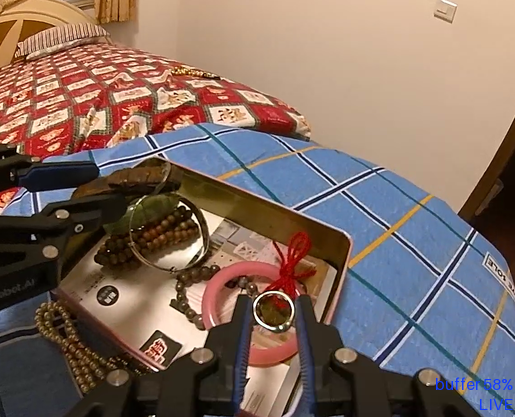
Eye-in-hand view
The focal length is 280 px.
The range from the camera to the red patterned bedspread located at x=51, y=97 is 51.6 cm.
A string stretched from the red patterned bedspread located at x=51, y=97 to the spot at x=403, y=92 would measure 128.0 cm.
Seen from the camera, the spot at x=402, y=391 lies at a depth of 5.7 cm.
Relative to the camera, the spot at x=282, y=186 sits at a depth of 30.0 cm.
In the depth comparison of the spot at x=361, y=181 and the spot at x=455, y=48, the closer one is the spot at x=361, y=181.
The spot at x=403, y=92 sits 102.5 cm from the camera.
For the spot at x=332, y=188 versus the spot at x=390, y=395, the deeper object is the spot at x=332, y=188.
